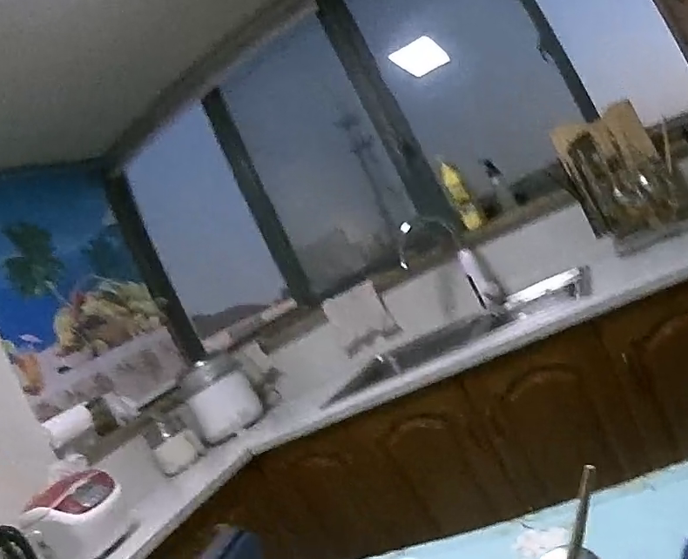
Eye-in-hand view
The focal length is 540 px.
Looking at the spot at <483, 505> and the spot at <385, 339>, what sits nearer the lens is the spot at <483, 505>.
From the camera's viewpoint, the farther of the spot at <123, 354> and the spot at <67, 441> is the spot at <123, 354>.
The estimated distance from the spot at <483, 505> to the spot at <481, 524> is 0.07 m.
